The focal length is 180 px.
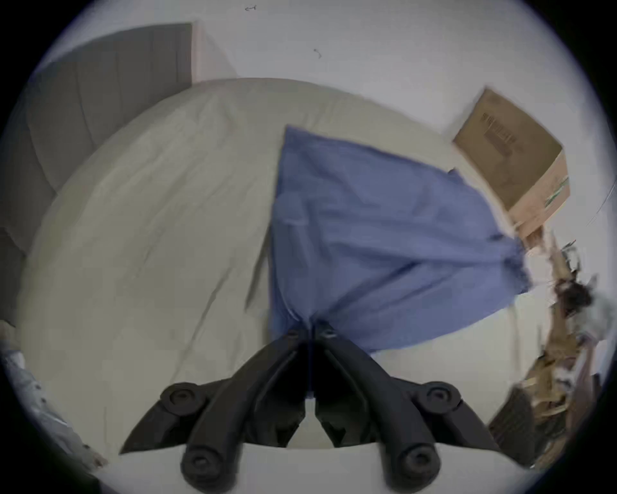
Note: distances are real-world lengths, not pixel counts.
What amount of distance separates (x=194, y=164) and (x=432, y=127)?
3.951 feet

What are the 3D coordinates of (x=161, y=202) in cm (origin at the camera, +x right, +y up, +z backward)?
(-16.1, 5.0, -15.4)

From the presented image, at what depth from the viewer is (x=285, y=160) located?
24.1cm

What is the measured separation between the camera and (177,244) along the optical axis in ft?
0.473

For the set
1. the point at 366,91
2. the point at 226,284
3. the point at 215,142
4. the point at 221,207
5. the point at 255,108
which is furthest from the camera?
the point at 366,91

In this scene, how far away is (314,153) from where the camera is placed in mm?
252

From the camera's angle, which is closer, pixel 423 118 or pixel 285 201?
pixel 285 201

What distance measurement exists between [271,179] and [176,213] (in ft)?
0.389

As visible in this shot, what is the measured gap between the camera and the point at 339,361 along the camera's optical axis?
0.067 m

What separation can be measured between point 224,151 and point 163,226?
0.137 meters

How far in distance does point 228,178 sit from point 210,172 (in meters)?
0.026

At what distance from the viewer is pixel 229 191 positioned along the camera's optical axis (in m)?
0.187

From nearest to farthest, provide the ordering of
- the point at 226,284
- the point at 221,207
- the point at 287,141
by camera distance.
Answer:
the point at 226,284
the point at 221,207
the point at 287,141

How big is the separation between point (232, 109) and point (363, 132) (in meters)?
0.346

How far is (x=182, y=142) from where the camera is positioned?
204 mm

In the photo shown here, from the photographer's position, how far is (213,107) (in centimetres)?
28.5

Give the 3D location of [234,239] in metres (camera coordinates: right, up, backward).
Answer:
(-0.071, 0.008, -0.165)

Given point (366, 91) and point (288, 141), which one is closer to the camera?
point (288, 141)

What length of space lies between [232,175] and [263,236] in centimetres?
9.4

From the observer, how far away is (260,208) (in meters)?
0.190

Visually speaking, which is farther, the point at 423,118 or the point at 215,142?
the point at 423,118

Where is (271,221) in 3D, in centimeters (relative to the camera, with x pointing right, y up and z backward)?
(-4.0, 2.8, -18.8)

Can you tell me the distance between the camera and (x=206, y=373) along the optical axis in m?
0.106
